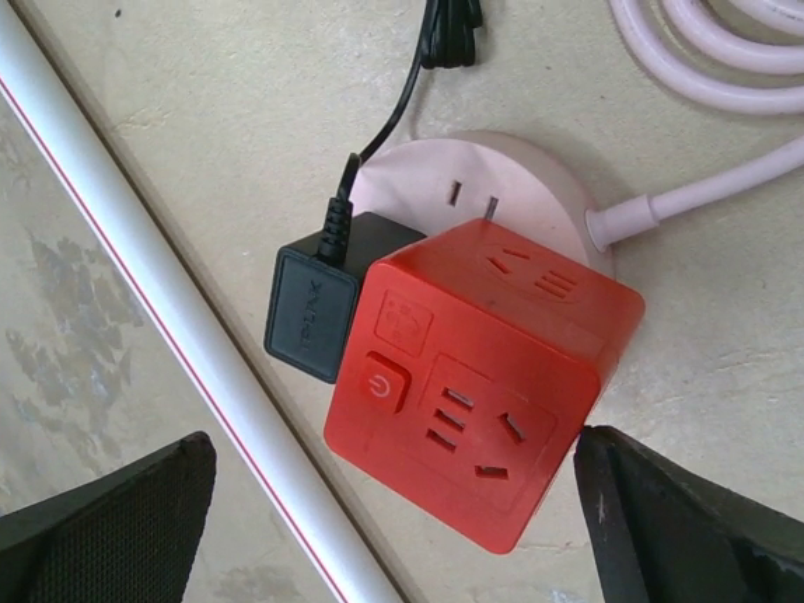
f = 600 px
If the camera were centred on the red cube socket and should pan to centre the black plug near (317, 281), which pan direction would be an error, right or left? Right.
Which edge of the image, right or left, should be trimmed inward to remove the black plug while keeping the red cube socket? Left.
